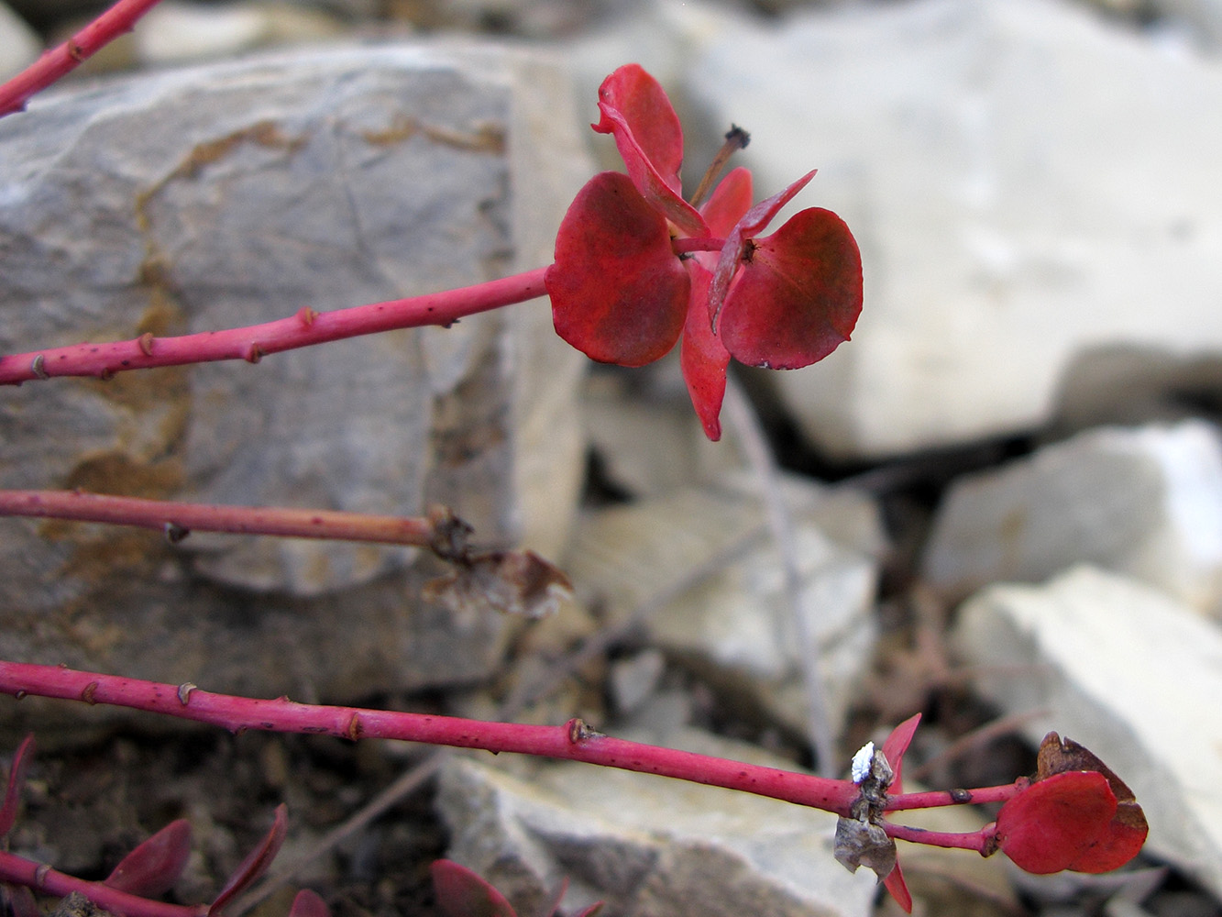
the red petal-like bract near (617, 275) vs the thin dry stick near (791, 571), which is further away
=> thin dry stick
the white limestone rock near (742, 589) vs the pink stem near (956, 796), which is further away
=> white limestone rock
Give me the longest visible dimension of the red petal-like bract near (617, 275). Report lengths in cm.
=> 1.6
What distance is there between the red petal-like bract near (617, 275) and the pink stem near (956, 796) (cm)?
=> 5.0
